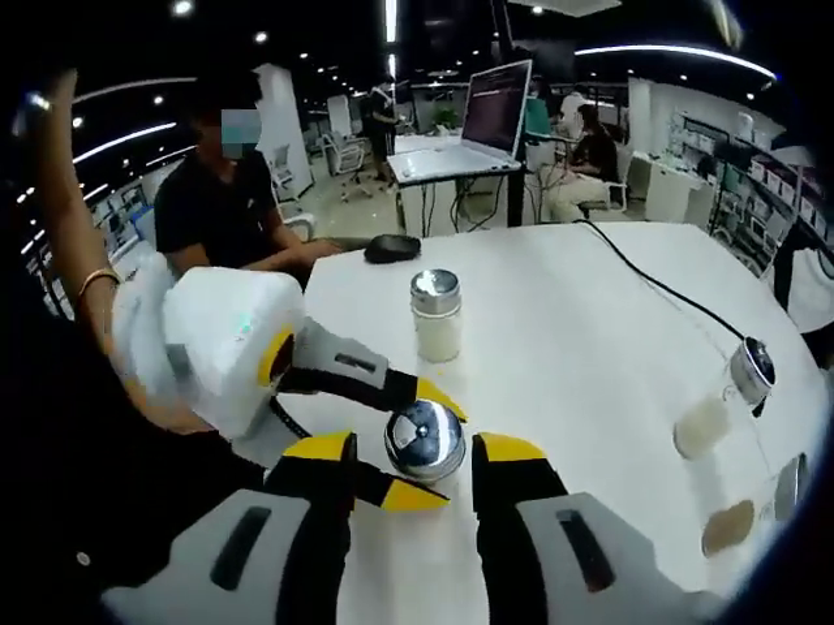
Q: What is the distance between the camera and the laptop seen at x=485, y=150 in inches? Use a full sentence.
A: By my estimate, the laptop seen at x=485, y=150 is 23.0 inches from the camera.
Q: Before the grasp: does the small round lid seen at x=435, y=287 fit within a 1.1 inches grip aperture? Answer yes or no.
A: no
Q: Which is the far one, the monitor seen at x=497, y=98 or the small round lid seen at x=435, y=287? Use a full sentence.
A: Between the small round lid seen at x=435, y=287 and the monitor seen at x=497, y=98, the one that lies farther from the camera is the monitor.
